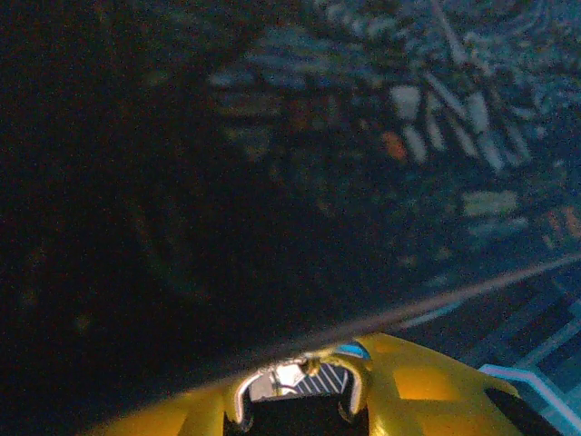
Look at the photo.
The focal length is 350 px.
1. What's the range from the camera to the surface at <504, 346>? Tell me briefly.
It's about 24.0 inches away.
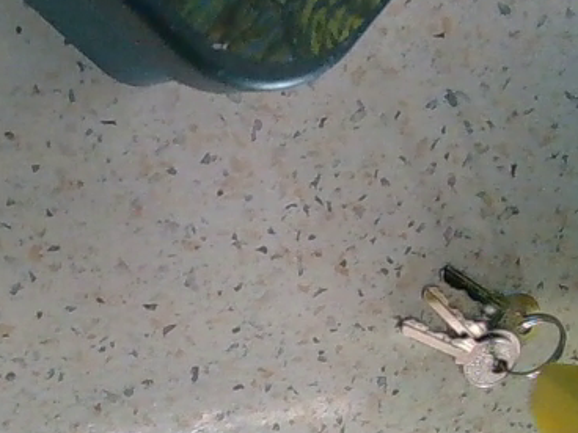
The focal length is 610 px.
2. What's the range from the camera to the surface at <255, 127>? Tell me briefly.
It's about 5.8 inches away.
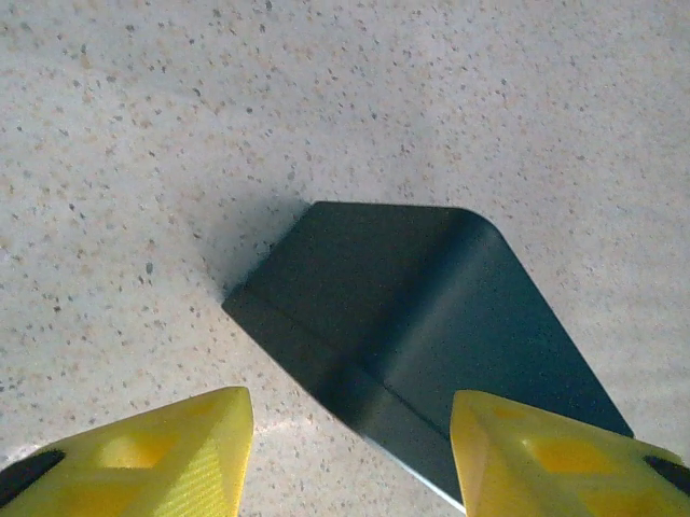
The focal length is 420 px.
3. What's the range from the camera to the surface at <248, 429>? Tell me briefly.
It's about 3.6 inches away.
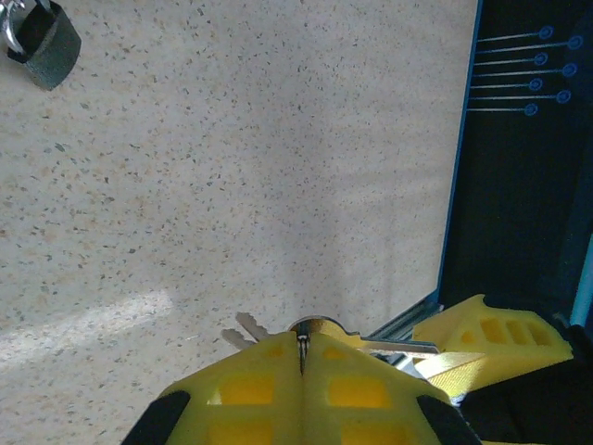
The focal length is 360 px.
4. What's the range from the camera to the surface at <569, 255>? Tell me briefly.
It's about 21.8 inches away.
